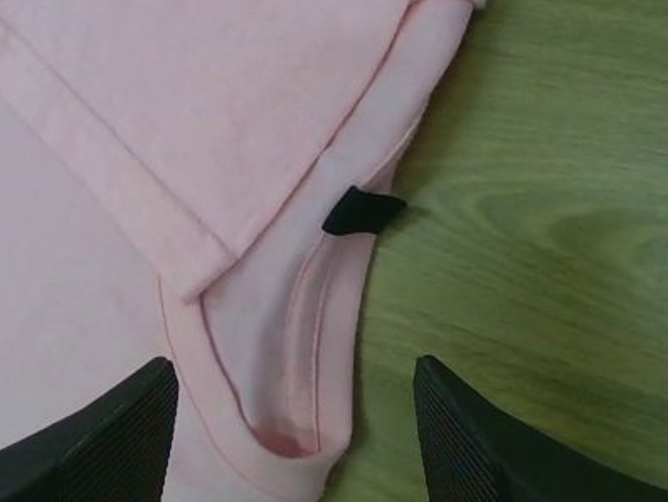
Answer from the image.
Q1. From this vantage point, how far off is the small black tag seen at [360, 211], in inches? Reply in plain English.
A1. In this image, the depth of the small black tag seen at [360, 211] is roughly 7.8 inches.

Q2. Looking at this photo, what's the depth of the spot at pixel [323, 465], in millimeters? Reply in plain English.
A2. The range from the camera to the spot at pixel [323, 465] is 213 millimeters.

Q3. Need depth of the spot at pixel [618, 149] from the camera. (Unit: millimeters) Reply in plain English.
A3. The spot at pixel [618, 149] has a depth from the camera of 190 millimeters.

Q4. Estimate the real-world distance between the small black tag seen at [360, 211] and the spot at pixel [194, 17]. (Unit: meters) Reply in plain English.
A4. In the real scene, the small black tag seen at [360, 211] and the spot at pixel [194, 17] are separated by 0.099 meters, point to point.

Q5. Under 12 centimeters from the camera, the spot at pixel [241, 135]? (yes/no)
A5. no

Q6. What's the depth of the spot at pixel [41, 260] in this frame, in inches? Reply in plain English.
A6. Along the camera's viewing axis, the spot at pixel [41, 260] is 10.2 inches out.

